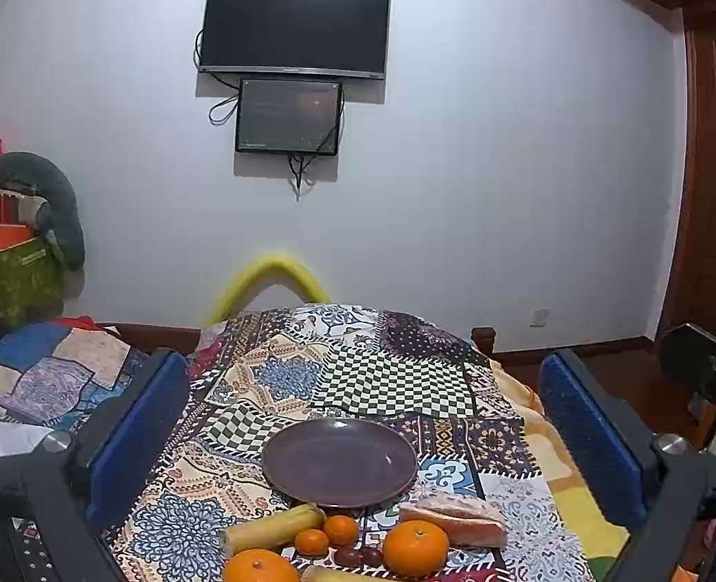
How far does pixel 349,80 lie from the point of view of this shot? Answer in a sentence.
That's 1.49 m.
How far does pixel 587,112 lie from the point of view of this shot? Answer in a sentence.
That's 1.64 m.
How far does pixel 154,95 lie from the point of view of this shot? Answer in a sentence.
That's 1.42 m.
